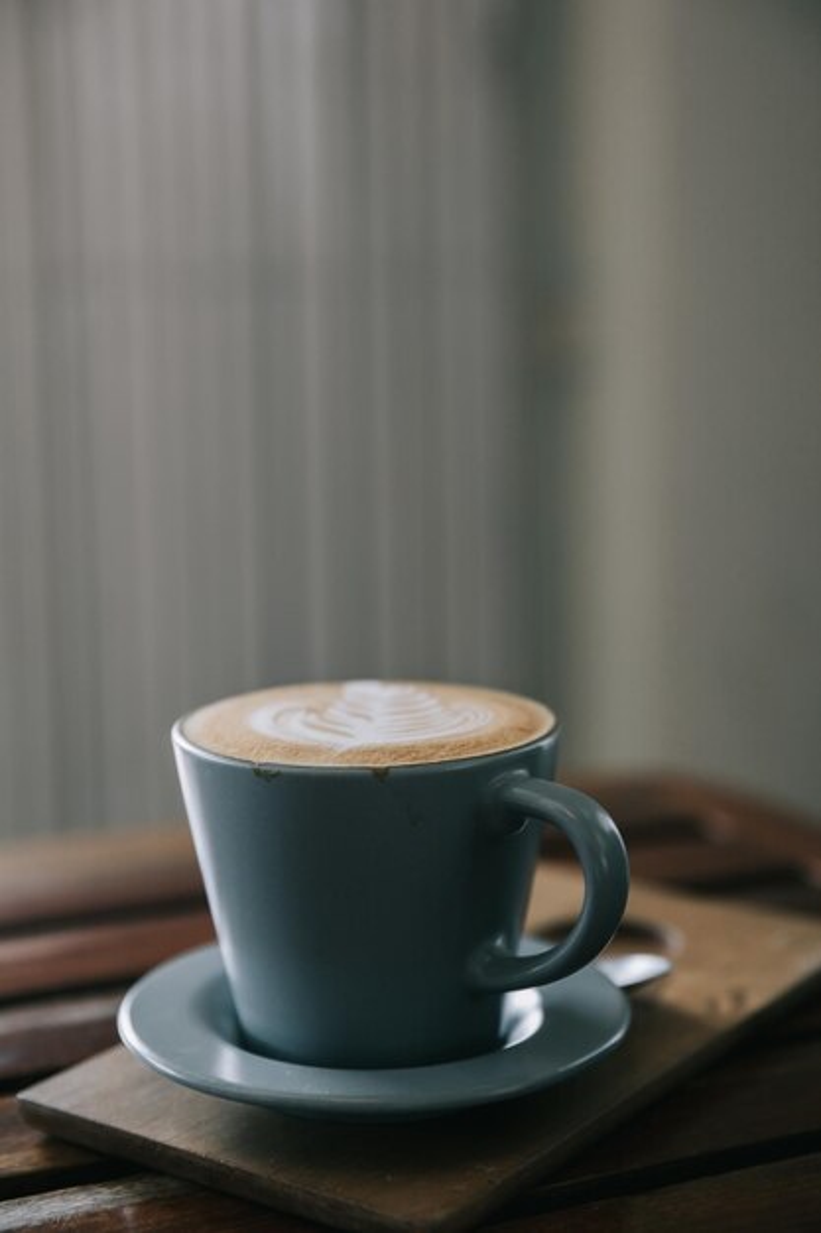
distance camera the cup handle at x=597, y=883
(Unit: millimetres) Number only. 576
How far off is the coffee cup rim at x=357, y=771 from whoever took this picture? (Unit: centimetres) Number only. 57.5
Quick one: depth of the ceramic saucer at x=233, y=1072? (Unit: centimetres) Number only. 58.6
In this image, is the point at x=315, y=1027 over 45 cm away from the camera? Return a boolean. true
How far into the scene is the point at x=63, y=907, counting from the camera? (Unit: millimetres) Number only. 828
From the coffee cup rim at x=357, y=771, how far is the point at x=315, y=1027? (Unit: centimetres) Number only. 7.9
